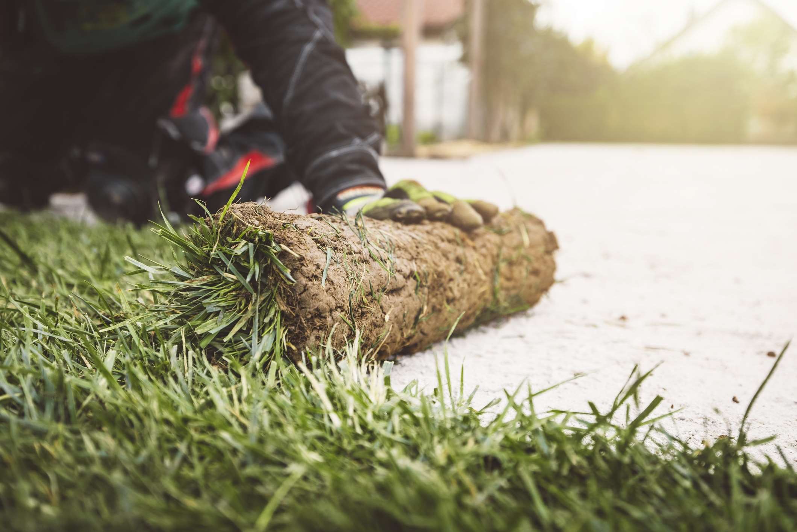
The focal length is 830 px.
Input: Compute the depth of the green and black glove at column 417, row 205 in camera coordinates.
Output: About 91.0 centimetres
Input: Estimate the true distance between the turf roll at column 389, row 276 and the green and black glove at column 417, row 205.
Output: About 15.3 centimetres
Input: In this picture, how far from the camera is the turf roll at column 389, row 276?
Output: About 78.1 centimetres
Input: Farther one, pixel column 435, row 314 or pixel column 297, row 23?
Output: Pixel column 297, row 23
Input: What is the true 3D distance from pixel column 435, row 314 to pixel column 330, row 261?
Output: About 15.3 centimetres
Input: Please give distance of pixel column 297, row 23 from pixel column 296, row 15.
Output: About 1.2 centimetres
Input: Please report the distance between the lens and pixel column 330, row 261.
Output: About 73.9 centimetres
